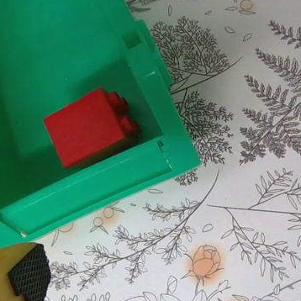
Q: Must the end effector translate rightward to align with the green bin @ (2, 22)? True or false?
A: false
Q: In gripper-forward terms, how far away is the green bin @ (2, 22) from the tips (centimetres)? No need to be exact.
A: The green bin @ (2, 22): 17 centimetres.
